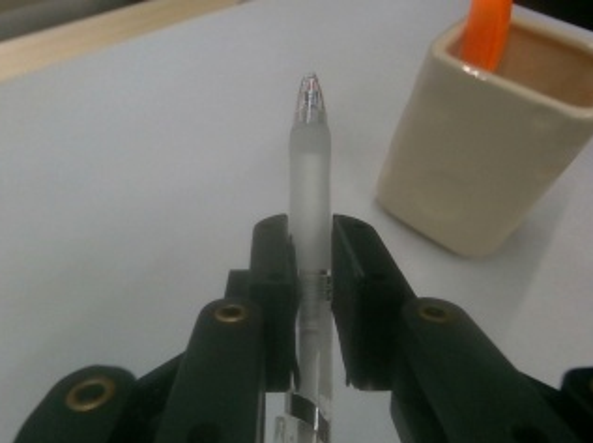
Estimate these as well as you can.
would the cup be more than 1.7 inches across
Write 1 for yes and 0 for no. 1
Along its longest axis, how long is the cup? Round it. approximately 5 inches
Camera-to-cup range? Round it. approximately 7 inches
